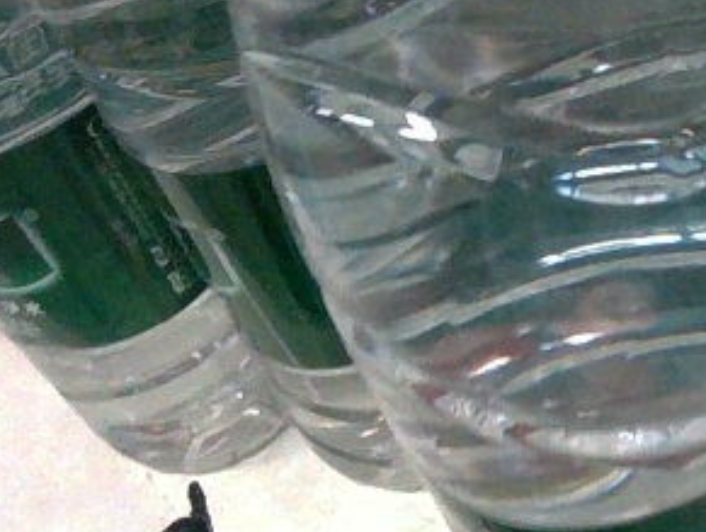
Prompt: Work out how far pixel (76, 210) is from pixel (57, 193). (in cm)
Response: 0.5 centimeters

Prompt: Work out how far pixel (144, 523) is from pixel (95, 176). (in cm)
Response: 10.8 centimeters

Prompt: Work out how far pixel (183, 273) is from pixel (258, 222). (in cm)
Response: 5.4 centimeters

Prompt: Which one is more in the foreground, pixel (258, 222) or pixel (183, 273)?
Response: pixel (258, 222)

Prompt: Compute the depth of pixel (95, 176) in camera coordinates. (in cm)
Response: 20.0 centimeters

Prompt: Compare pixel (156, 304) with pixel (144, 523): which one is closer to the camera?
Response: pixel (156, 304)

